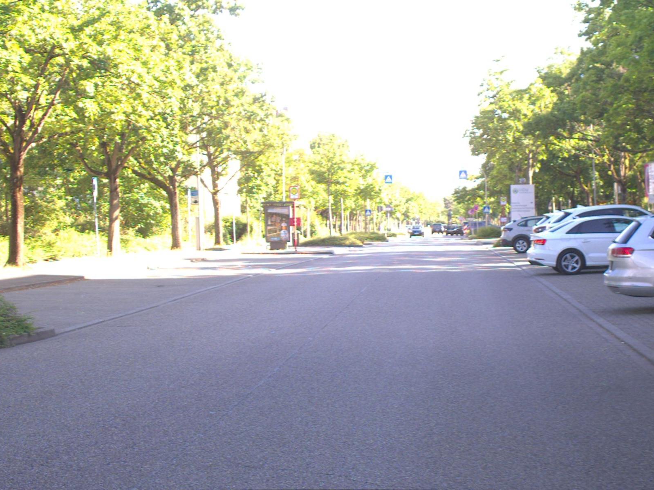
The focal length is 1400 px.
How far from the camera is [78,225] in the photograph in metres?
59.2

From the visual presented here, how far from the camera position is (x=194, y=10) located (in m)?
48.3

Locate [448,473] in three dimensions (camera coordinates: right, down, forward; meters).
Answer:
(0.73, 1.36, 8.42)

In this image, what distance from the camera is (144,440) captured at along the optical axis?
971 centimetres

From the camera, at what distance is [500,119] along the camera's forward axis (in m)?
74.9

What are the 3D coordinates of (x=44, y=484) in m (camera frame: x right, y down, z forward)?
(-1.67, 1.40, 8.26)

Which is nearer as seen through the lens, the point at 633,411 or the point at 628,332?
the point at 633,411

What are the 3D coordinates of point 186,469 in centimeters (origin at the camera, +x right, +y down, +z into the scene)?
(-87, 137, 862)

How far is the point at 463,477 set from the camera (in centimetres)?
830

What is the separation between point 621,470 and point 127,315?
609 inches

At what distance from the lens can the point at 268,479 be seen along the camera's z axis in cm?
842

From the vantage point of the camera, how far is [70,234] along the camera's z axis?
5689 cm

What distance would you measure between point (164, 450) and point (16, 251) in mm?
38390

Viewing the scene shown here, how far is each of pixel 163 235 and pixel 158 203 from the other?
2.65 m

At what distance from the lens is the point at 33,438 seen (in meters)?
9.96

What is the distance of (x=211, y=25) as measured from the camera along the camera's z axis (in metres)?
52.8

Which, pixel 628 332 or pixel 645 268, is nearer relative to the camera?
pixel 628 332

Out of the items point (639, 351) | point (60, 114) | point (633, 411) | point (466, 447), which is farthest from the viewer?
point (60, 114)

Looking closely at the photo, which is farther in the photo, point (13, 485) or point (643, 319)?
point (643, 319)

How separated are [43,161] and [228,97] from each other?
6.89m

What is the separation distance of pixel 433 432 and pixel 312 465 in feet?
5.14

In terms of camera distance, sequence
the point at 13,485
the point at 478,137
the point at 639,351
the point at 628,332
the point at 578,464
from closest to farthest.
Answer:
the point at 13,485, the point at 578,464, the point at 639,351, the point at 628,332, the point at 478,137

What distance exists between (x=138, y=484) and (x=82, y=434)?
2.11 meters
